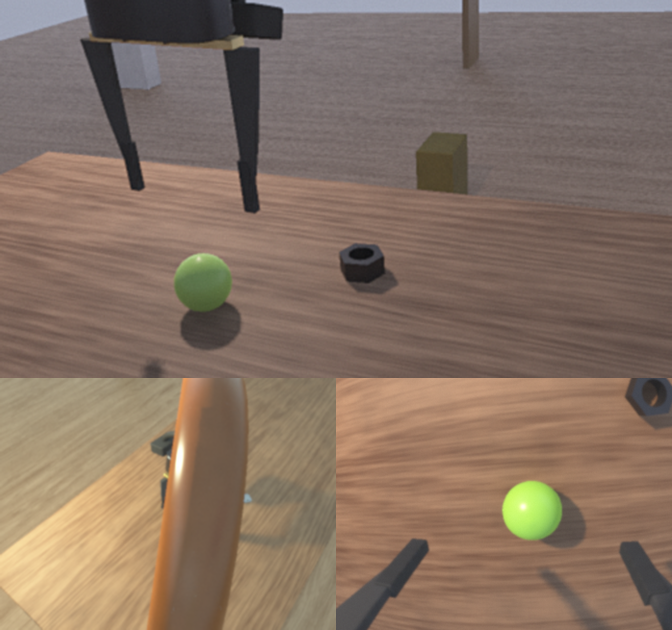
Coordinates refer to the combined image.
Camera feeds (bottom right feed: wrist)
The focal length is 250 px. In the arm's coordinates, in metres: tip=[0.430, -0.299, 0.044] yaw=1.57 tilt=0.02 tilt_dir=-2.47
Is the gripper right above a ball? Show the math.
Ball: at (532, 510)
Spot straight below the gripper: (527, 512)
Gap right in the image ≈ 0.003 m
Gap up in the image ≈ 0.001 m
Image right, in the arm's axes = (cos(yaw), sin(yaw)) = (cos(1.57), sin(1.57)) = (0.001, 1.000)
Image up, in the arm's axes = (-sin(yaw), cos(yaw)) = (-1.000, 0.001)
Move = gap right × image right + gap up × image up = 0.003 × (0.001, 1.000) + 0.001 × (-1.000, 0.001) = (-0.001, 0.003) m
Goal = tip + move = (0.430, -0.299) + (-0.001, 0.003) = (0.429, -0.296) m
Length of the move = √((-0.001)² + 0.003²) = 0.003 m
Lined up (within 0.02 m)? 0.003 < 0.02, so yes
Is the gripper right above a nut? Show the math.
Nut: at (660, 388)
Spot straight below the gripper: (527, 512)
Gap right in the image ≈ 0.099 m
Gap up in the image ≈ 0.086 m
Image right, in the arm's axes = (cos(yaw), sin(yaw)) = (cos(1.57), sin(1.57)) = (0.001, 1.000)
Image up, in the arm's axes = (-sin(yaw), cos(yaw)) = (-1.000, 0.001)
Move = gap right × image right + gap up × image up = 0.099 × (0.001, 1.000) + 0.086 × (-1.000, 0.001) = (-0.086, 0.099) m
Goal = tip + move = (0.430, -0.299) + (-0.086, 0.099) = (0.344, -0.200) m
Length of the move = √((-0.086)² + 0.099²) = 0.131 m
Lined up (within 0.02 m)? 0.131 ≥ 0.02, so no
